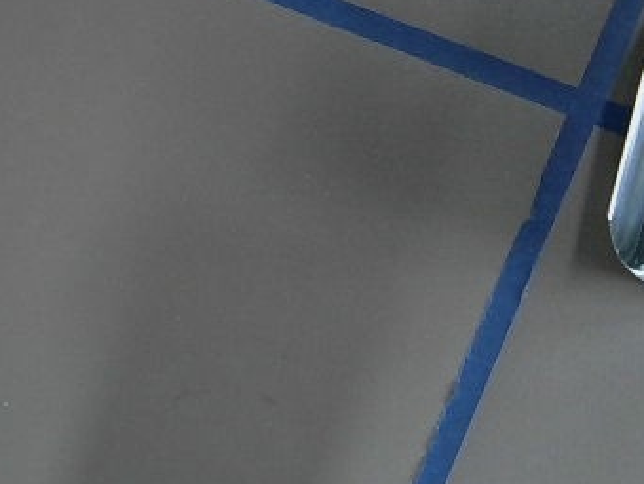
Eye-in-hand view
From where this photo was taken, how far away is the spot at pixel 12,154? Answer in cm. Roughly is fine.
32
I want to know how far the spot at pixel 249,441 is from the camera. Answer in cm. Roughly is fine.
32
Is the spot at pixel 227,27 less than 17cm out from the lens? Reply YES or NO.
NO
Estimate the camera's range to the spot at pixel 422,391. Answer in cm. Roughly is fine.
32
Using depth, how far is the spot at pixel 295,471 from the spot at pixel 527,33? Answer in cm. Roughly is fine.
18
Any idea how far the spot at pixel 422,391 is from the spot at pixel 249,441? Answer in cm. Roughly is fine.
6
